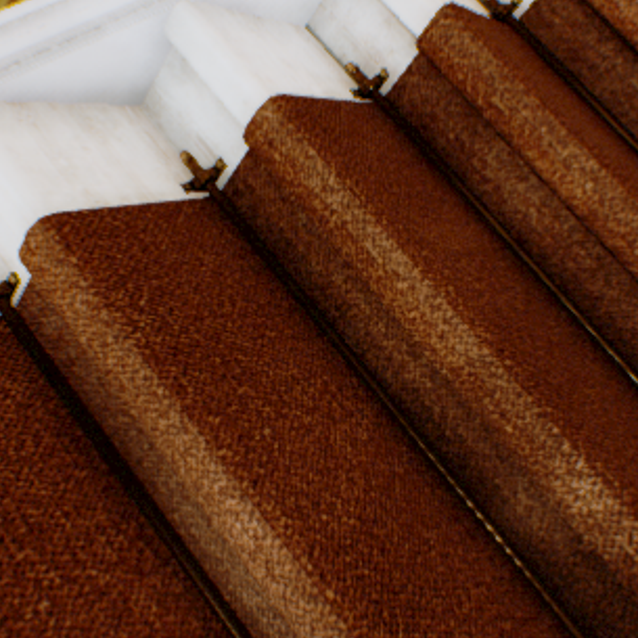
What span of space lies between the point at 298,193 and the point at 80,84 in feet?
1.42

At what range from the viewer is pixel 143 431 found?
1.01 metres

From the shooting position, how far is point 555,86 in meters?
1.38

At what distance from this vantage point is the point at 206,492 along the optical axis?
2.95 feet

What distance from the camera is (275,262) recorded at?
1.21 metres

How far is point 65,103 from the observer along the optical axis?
120cm

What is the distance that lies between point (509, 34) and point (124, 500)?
1.23 meters

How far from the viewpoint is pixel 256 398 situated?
980 millimetres

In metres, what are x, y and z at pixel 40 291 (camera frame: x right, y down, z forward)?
(-0.44, -0.04, 1.07)

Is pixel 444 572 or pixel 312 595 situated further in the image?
pixel 444 572

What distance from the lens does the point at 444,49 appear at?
126 cm

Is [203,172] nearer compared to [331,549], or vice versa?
[331,549]

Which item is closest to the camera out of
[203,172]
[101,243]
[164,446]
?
[164,446]

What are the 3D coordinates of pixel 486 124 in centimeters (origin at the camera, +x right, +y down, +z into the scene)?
(32, -37, 129)

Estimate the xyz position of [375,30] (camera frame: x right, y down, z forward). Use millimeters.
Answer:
(118, -591, 1391)

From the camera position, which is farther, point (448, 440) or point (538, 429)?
point (448, 440)

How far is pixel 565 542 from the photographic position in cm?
103

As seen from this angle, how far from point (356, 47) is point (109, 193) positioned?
64 cm

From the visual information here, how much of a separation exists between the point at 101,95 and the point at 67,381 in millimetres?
530

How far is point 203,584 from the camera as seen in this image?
0.99m

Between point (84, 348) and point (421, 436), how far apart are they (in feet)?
1.84

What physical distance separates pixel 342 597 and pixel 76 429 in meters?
0.49

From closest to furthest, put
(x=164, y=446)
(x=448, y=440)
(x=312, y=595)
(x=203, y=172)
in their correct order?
1. (x=312, y=595)
2. (x=164, y=446)
3. (x=448, y=440)
4. (x=203, y=172)
